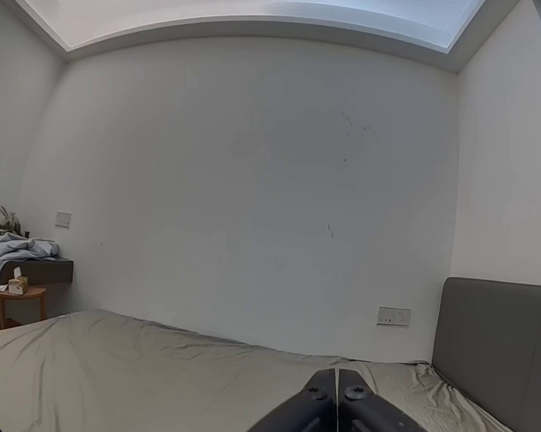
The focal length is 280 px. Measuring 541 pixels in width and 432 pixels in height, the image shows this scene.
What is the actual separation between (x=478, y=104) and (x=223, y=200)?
1499mm

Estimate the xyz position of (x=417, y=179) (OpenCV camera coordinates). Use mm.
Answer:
(789, -217, 1357)

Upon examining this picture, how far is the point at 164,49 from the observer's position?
5.816ft

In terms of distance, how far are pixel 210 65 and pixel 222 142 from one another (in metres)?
0.60

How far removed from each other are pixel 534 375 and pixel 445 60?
1819mm

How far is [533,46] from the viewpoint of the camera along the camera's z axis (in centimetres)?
65.8

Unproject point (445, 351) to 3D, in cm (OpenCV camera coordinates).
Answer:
(80.8, 64.5, 101.1)

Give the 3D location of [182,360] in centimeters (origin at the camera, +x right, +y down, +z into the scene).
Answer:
(-40.0, 58.0, 104.0)

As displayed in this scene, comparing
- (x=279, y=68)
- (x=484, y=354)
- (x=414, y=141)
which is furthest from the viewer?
(x=279, y=68)

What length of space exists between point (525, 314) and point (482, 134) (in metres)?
0.97

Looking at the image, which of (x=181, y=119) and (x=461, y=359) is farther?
(x=181, y=119)

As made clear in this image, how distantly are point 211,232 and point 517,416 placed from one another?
154.7cm

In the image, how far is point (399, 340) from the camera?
4.031 feet

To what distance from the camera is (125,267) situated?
1524 mm

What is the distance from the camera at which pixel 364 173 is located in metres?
1.41

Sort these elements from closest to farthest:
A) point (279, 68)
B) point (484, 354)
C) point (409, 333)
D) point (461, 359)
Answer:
1. point (484, 354)
2. point (461, 359)
3. point (409, 333)
4. point (279, 68)

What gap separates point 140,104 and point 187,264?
1121 mm

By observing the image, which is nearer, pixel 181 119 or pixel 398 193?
pixel 398 193

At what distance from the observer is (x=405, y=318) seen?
124.4 centimetres

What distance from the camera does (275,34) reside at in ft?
5.34

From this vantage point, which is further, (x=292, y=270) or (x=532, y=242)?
(x=292, y=270)

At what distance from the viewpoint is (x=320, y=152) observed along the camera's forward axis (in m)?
1.46

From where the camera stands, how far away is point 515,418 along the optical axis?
43.2cm
